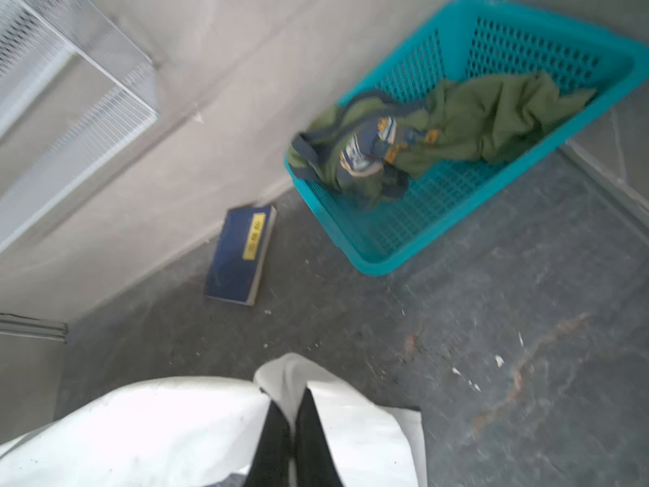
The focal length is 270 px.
**Question:** Would a gripper starting at the right edge of the image have less or more risk of hitting the basket at (480, 37) than one at the left edge?
**Answer:** more

**Question:** Sliding the basket at (480, 37) straight sideways out of the frame, which way is the longer trip, right or left?
**Answer:** left

